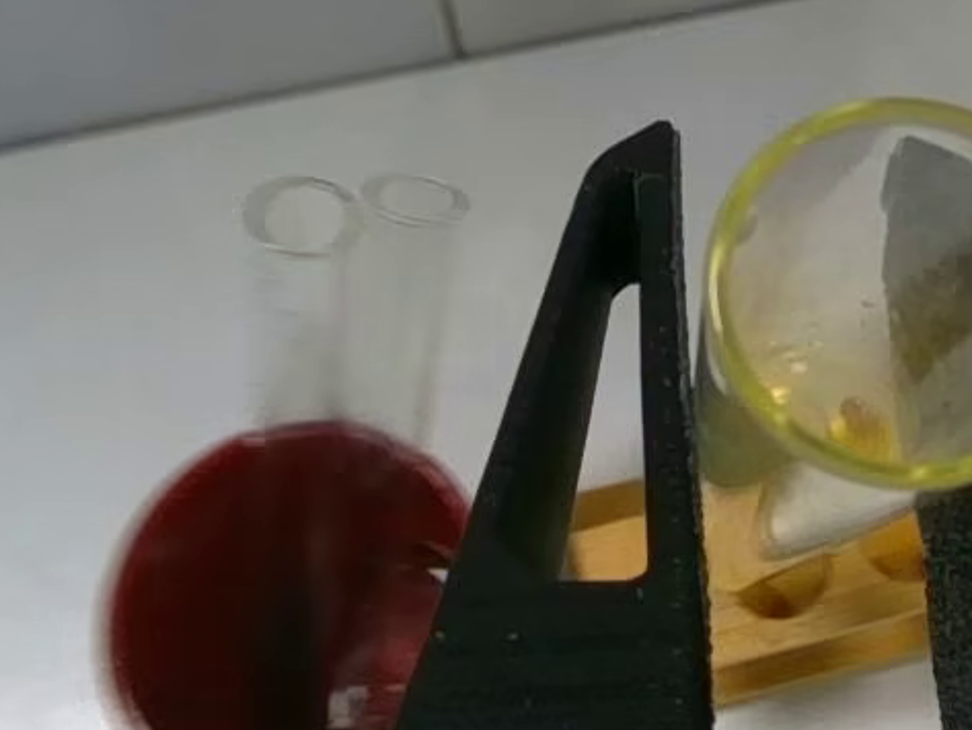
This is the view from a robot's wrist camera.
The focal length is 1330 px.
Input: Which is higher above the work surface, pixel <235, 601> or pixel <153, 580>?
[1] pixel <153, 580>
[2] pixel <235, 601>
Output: 1
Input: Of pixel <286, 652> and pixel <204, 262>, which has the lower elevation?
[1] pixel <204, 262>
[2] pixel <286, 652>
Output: 1
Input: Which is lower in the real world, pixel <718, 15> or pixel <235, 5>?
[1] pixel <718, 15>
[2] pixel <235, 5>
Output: 1
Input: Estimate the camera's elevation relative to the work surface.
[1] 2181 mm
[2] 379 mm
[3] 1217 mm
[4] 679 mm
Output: 2
